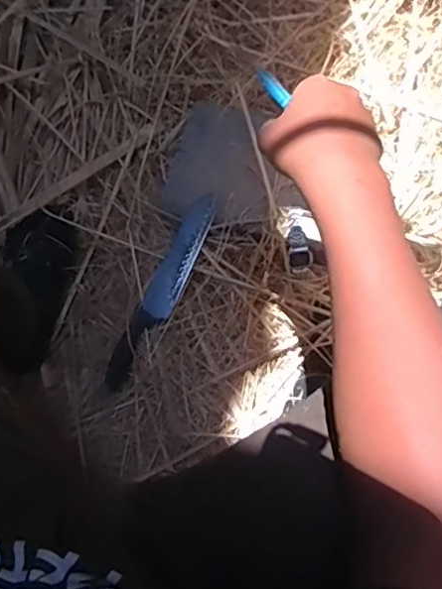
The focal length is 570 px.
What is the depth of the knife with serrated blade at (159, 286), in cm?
79.5
